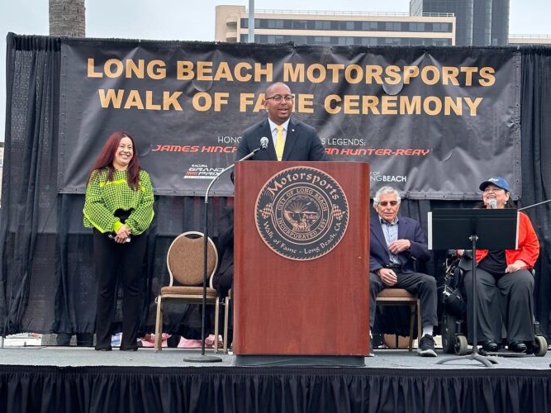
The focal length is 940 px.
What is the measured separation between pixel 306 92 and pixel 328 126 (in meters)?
0.37

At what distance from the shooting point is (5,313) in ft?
26.6

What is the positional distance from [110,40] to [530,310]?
427 centimetres

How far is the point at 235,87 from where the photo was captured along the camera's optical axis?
27.5 ft

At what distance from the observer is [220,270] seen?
7.90 meters

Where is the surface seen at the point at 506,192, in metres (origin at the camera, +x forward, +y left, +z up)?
(7.86, -1.93, 0.12)

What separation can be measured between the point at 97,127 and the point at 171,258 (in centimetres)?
132

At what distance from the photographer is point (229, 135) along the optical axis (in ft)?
27.4

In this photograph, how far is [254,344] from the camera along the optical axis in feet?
18.7

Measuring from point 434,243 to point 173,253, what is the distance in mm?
2461

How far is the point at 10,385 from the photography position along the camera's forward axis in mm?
5929

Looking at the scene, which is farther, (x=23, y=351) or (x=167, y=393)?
(x=23, y=351)

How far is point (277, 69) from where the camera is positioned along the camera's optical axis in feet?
27.6

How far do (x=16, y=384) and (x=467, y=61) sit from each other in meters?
4.90

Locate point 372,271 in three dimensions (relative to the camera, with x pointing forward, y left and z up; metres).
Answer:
(7.72, -0.80, -0.53)

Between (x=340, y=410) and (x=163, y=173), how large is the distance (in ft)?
10.6

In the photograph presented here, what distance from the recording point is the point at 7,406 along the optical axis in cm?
594

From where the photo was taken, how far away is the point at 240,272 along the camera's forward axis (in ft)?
18.6

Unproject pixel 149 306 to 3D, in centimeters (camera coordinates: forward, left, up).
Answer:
(835, 111, -88)

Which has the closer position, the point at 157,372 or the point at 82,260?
the point at 157,372

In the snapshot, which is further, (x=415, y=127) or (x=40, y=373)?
(x=415, y=127)
